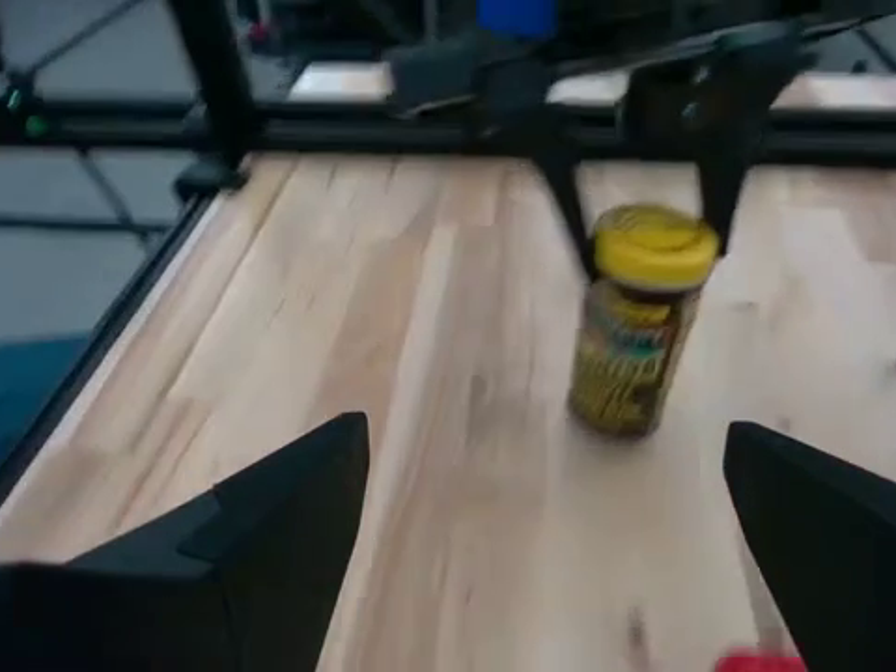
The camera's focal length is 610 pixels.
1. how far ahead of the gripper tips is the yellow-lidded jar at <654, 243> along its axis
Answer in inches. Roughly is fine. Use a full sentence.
In the pointing direction, the distance still to close between the jaws and the yellow-lidded jar at <654, 243> is 5 inches.
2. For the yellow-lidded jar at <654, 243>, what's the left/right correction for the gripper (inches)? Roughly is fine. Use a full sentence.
The side-to-side move that centers the gripper on the yellow-lidded jar at <654, 243> is 2 inches to the right.
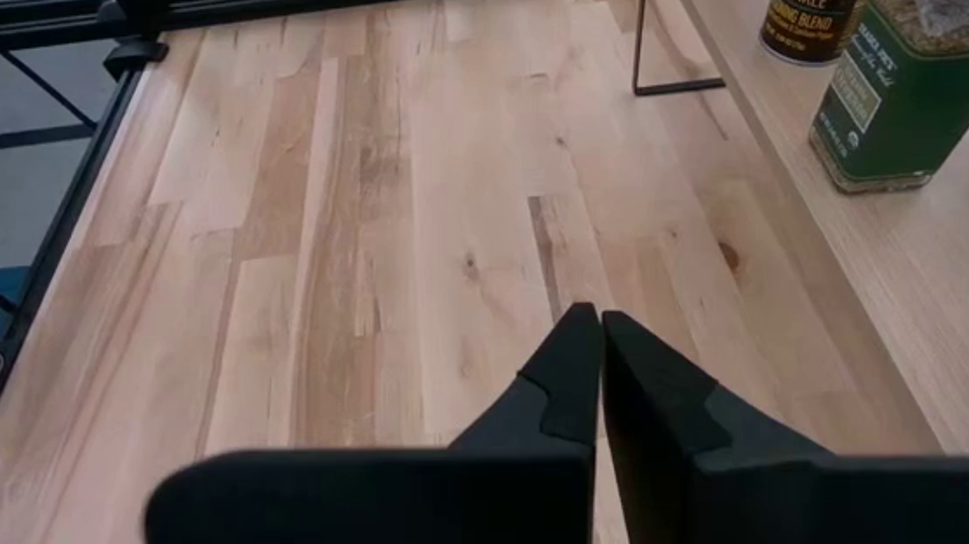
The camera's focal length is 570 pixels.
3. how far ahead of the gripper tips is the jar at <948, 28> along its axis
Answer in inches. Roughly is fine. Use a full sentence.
In the pointing direction, the distance still to close between the jaws and the jar at <948, 28> is 4 inches.
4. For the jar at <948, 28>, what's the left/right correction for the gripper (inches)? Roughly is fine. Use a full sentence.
The side-to-side move that centers the gripper on the jar at <948, 28> is 5 inches to the right.
